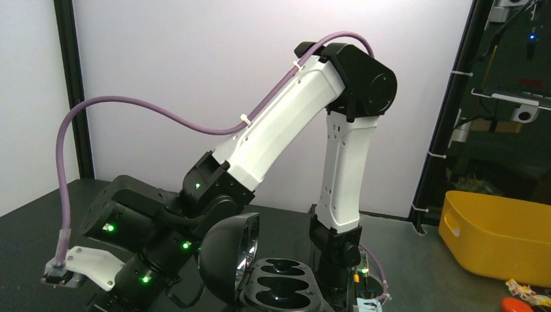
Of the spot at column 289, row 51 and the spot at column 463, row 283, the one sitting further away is the spot at column 289, row 51.
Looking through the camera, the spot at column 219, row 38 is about 28.8 inches away.
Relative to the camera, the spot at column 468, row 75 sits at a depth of 25.8 inches.
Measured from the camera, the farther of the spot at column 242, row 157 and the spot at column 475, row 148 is the spot at column 475, row 148.
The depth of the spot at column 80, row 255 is 13.1 inches.
